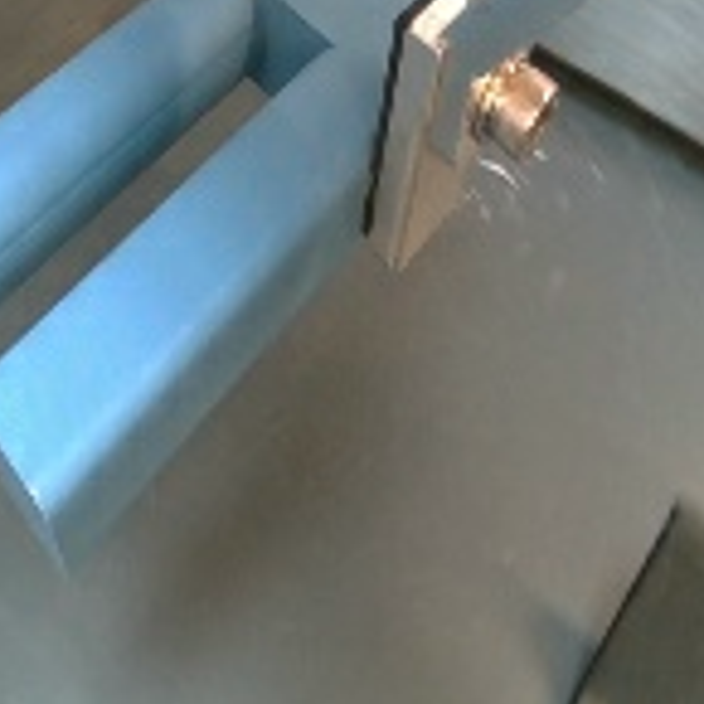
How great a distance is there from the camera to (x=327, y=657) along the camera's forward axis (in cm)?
19.6

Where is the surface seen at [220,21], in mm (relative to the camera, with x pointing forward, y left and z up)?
(149, 27, 50)

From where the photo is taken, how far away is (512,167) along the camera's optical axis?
0.893 ft

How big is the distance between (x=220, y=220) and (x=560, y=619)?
0.431 ft

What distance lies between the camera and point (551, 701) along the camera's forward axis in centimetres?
20.0

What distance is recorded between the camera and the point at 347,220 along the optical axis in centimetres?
13.8

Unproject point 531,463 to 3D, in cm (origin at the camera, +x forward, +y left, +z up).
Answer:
(22.6, -5.0, -2.3)

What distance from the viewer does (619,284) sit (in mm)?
256

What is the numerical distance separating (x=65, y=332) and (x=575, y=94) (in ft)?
0.749

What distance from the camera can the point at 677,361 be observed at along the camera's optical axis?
0.810ft

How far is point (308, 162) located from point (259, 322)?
23mm

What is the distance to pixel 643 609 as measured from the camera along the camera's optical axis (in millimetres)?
188

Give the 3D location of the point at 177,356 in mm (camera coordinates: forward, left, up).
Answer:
(114, 27, -1)

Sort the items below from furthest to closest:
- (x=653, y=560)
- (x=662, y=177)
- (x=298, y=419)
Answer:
(x=662, y=177)
(x=298, y=419)
(x=653, y=560)

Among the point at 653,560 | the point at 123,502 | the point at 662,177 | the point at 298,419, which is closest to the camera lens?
the point at 123,502

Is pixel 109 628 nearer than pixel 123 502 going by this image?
No

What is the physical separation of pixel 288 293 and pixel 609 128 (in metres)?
0.194

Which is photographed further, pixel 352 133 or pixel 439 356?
pixel 439 356

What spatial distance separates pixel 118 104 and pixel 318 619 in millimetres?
112

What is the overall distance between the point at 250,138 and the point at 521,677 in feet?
0.416

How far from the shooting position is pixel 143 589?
196 mm

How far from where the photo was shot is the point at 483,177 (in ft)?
0.879

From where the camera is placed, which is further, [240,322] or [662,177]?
[662,177]
